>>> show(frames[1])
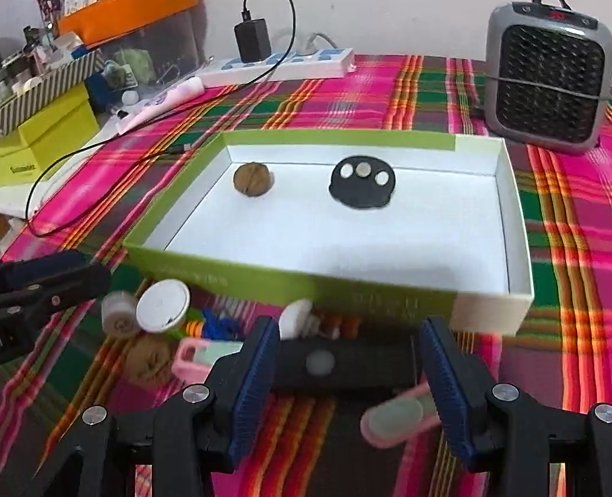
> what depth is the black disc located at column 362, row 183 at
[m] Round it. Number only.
0.24
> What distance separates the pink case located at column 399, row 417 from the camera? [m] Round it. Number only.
0.13
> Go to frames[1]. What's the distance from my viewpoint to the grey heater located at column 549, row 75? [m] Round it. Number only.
0.22
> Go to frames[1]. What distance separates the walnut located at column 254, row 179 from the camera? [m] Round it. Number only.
0.27
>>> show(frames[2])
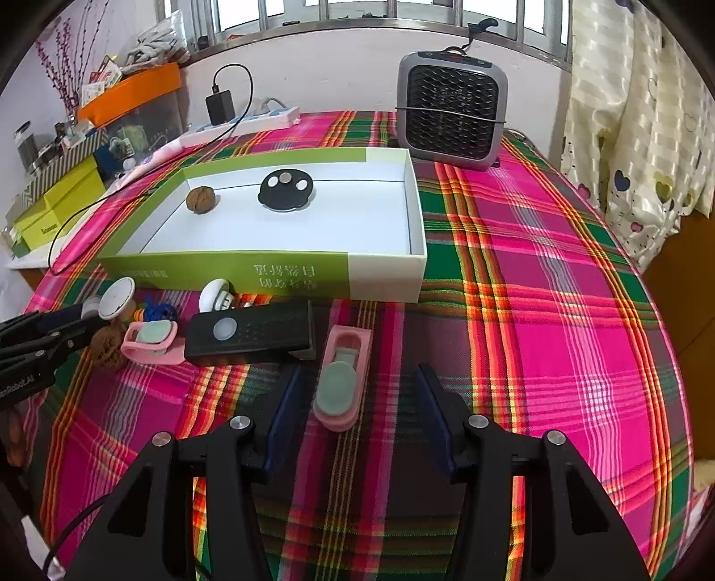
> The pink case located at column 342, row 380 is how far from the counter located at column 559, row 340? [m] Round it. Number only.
0.13
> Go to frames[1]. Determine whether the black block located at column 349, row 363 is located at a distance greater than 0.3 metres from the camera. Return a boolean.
false
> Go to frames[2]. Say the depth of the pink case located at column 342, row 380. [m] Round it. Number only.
0.11
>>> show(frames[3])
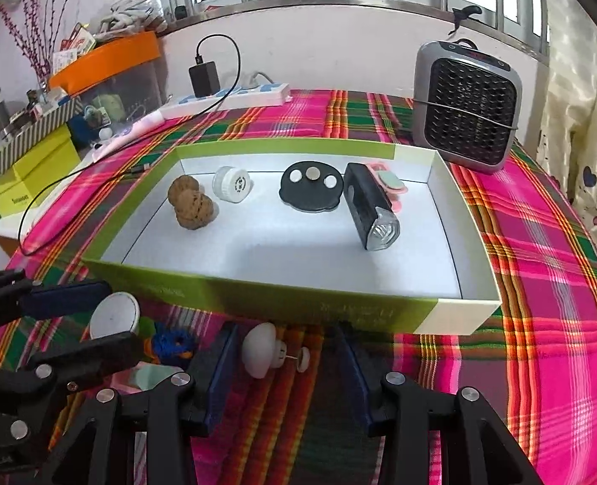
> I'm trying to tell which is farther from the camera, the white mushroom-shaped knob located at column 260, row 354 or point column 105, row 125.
point column 105, row 125
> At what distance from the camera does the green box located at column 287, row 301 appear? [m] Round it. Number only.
0.11
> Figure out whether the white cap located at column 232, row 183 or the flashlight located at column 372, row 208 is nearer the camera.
flashlight
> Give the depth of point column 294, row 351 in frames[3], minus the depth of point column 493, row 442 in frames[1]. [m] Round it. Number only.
0.06
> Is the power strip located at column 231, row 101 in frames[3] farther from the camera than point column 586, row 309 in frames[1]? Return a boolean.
true
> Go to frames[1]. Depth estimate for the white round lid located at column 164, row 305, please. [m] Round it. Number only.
0.18
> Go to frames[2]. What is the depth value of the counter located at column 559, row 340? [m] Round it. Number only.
0.13
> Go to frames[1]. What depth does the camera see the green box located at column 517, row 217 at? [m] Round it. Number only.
0.18
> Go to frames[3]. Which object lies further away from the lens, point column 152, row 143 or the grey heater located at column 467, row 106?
point column 152, row 143
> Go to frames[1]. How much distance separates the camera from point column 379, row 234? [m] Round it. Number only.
0.23
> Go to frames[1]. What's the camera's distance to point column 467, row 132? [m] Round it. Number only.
0.30
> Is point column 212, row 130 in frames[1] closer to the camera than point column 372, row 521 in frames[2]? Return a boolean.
false
